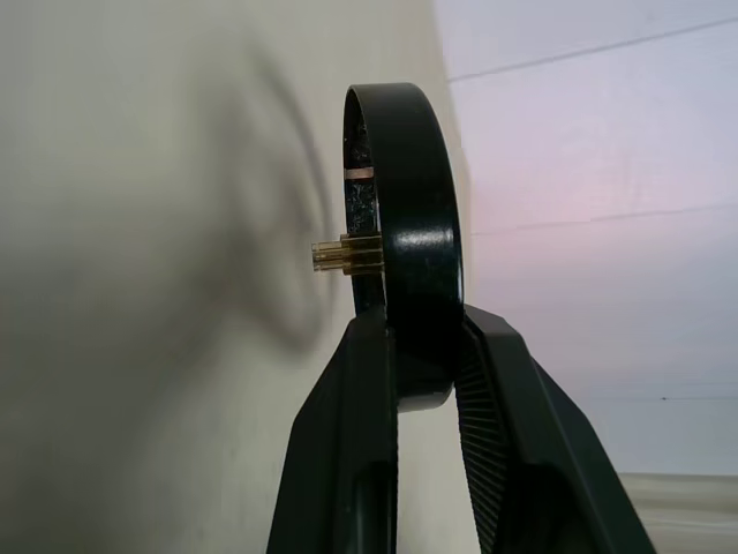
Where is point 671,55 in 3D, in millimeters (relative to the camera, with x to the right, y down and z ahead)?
(393, -290, 577)

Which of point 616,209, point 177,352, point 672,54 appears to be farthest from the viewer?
point 616,209

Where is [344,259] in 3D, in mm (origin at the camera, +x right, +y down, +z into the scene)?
(-6, -5, 114)

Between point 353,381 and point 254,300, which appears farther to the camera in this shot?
point 254,300

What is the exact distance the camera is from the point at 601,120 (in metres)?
0.670

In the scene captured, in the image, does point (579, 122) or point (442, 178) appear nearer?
point (442, 178)

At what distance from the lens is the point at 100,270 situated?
87mm

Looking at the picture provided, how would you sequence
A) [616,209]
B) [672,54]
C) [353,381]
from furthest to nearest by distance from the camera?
1. [616,209]
2. [672,54]
3. [353,381]

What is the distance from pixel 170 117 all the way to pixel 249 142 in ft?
0.111

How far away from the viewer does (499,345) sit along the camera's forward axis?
0.073 m

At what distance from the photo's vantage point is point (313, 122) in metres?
0.189

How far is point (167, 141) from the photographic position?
0.106 m

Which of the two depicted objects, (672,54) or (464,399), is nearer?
(464,399)

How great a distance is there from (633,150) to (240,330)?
762 millimetres

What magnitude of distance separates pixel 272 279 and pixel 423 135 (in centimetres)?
7.4

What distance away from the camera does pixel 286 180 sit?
161 mm

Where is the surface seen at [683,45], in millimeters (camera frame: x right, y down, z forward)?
(399, -297, 564)

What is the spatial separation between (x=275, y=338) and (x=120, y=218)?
61 millimetres

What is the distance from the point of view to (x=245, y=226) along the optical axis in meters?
0.131

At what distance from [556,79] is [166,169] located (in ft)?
2.160

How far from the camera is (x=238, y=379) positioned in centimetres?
11.7

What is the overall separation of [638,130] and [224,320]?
0.749 meters

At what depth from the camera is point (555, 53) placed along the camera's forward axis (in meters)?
0.594
